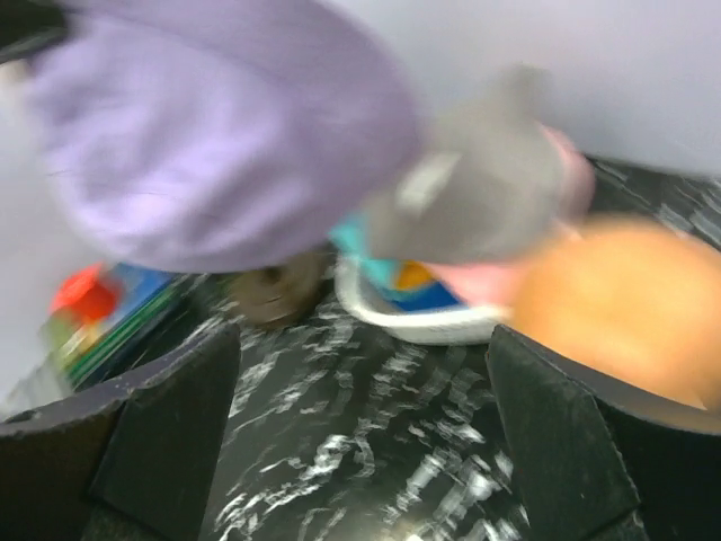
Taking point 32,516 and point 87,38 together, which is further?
point 87,38

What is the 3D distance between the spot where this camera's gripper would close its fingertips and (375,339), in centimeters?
40.2

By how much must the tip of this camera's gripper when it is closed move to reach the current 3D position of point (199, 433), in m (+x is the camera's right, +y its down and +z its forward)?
(-0.041, 0.022, -0.035)

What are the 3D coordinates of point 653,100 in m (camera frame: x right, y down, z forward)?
(0.330, -0.199, 0.498)

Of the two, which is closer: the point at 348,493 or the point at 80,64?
the point at 80,64

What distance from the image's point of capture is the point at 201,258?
266 millimetres

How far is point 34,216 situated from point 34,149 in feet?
0.35

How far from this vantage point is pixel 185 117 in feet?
0.75

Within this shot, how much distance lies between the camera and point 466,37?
604 millimetres

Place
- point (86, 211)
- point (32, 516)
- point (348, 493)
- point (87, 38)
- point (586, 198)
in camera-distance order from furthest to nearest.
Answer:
point (586, 198)
point (348, 493)
point (86, 211)
point (87, 38)
point (32, 516)

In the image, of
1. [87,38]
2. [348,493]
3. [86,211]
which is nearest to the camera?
[87,38]

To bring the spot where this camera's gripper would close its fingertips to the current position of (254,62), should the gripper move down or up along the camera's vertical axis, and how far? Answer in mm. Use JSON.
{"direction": "up", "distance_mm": 129}

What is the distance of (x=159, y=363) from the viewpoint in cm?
10.6

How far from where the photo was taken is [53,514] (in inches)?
2.51

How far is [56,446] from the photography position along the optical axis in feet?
0.20

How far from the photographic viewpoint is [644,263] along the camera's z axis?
0.22 metres

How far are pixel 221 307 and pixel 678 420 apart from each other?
686mm

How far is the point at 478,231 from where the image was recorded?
1.423 feet

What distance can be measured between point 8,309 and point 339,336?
570 mm

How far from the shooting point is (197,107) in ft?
0.75

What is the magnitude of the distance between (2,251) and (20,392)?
0.812 ft

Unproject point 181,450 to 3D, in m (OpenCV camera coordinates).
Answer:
(-0.043, 0.041, 0.103)

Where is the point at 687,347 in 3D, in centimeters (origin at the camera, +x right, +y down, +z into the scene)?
(14.6, 3.3, 19.7)

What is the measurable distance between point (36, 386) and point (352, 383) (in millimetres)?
593

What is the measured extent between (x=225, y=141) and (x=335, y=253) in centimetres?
44.3

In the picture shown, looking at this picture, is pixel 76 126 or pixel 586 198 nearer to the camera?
pixel 76 126

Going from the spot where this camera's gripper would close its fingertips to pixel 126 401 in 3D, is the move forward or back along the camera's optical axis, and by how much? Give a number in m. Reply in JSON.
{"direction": "back", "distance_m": 0.067}
